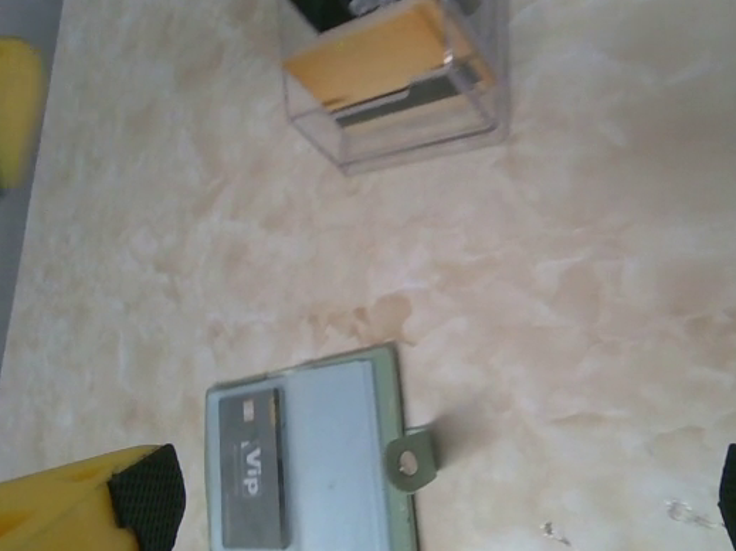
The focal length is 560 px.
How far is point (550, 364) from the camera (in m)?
0.24
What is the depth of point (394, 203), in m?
0.30
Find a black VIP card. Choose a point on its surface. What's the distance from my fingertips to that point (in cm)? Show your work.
Where the fingertips would meet: pixel (453, 473), depth: about 9.3 cm
Black VIP card: pixel (255, 524), depth: about 31.1 cm
Ahead = object depth - fingertip depth = 31.1 - 9.3 = 21.8 cm
Right of the fingertips: about -11.0 cm
Down from the fingertips: about 11.2 cm
Straight-line distance = sqrt(ahead^2 + right^2 + down^2) = sqrt(21.8^2 + (-11.0)^2 + 11.2^2) = 26.9 cm
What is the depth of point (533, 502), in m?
0.23
